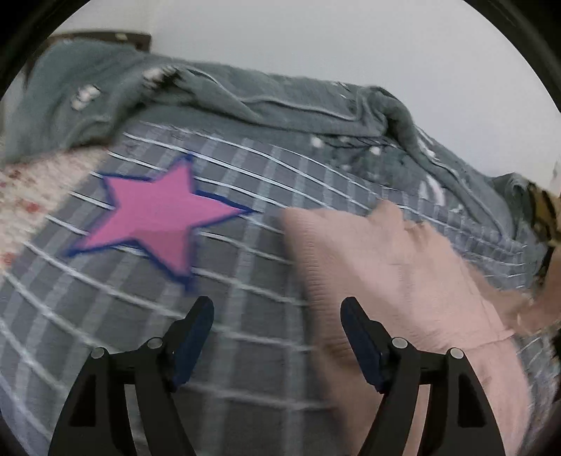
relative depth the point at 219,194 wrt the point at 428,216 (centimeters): -13.3
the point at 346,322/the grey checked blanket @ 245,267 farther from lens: grey checked blanket @ 245,267
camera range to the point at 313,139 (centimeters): 33.1
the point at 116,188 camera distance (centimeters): 17.9
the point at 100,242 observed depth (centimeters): 13.2
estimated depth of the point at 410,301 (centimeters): 17.3
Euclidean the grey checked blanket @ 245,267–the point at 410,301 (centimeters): 15.7
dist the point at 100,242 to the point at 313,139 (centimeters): 33.6
